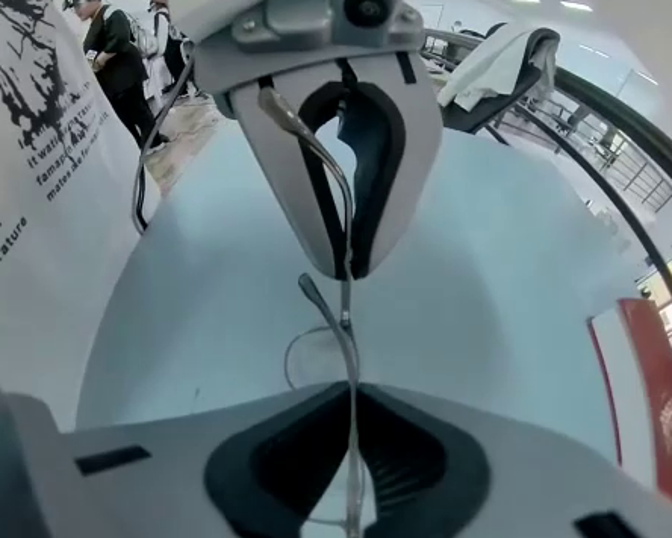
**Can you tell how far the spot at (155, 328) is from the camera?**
6.6 inches.

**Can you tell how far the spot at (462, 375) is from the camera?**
6.3 inches.

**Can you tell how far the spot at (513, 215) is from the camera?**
11.0 inches.

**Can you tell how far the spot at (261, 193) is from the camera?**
10.3 inches.

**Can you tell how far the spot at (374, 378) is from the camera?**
6.2 inches.

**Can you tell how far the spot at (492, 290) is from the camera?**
8.1 inches.

